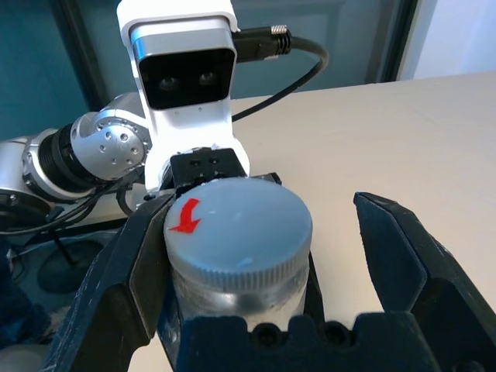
1. what move in the camera's directions, left/right, up/down and forward/back, gets the red arrow seen at 187,226 to where the ribbed grey cap seen at 249,221 is?
A) right: 2.1cm, up: 0.1cm and forward: 0.5cm B) left: 2.1cm, up: 0.1cm and forward: 0.5cm
A)
2. Is the ribbed grey cap seen at 249,221 wider than 2.8cm in width?
A) Yes B) No
A)
